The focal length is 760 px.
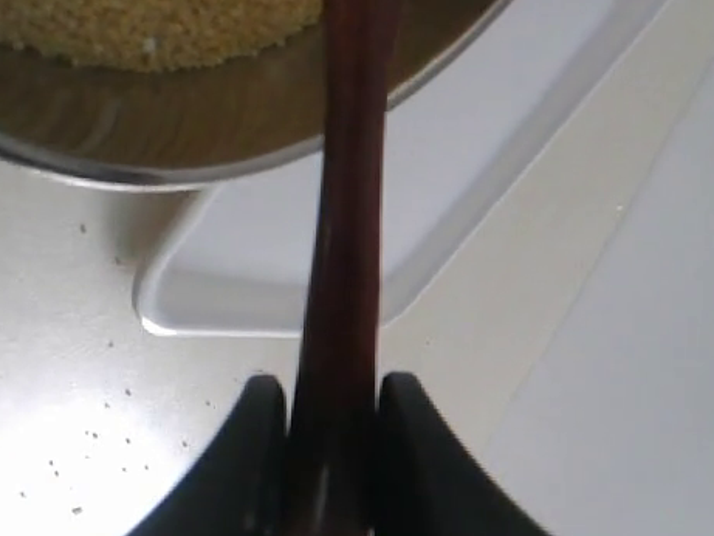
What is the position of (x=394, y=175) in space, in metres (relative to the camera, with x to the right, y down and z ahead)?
(0.015, -0.037, 0.303)

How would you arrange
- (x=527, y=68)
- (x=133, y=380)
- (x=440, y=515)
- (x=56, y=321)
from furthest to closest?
(x=527, y=68) → (x=133, y=380) → (x=56, y=321) → (x=440, y=515)

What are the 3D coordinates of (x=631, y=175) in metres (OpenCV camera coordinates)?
(0.193, -0.065, 0.545)

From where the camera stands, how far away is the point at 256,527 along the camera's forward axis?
0.077 meters

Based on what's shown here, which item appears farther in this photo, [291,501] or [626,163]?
[626,163]

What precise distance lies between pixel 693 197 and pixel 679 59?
0.138 metres

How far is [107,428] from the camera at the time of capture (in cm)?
28.7

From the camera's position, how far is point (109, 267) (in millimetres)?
223

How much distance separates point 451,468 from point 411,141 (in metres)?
0.216

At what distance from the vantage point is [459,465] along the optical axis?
3.58 inches

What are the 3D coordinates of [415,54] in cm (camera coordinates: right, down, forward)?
(1.1, -4.0, 14.1)

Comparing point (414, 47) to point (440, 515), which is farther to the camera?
point (414, 47)

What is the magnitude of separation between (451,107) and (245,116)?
0.183 metres

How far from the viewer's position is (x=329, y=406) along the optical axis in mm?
105

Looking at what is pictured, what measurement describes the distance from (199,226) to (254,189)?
0.071 feet

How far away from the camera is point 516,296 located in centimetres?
55.4

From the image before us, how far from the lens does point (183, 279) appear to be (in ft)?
0.814

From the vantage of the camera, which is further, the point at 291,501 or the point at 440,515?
the point at 291,501

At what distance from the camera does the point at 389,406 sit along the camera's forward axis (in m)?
0.105

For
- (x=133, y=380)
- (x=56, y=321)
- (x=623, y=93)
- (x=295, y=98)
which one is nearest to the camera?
(x=295, y=98)

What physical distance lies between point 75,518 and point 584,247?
41.6 centimetres

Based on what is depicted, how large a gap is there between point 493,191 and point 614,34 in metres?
0.088

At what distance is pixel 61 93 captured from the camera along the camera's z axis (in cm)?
10.6
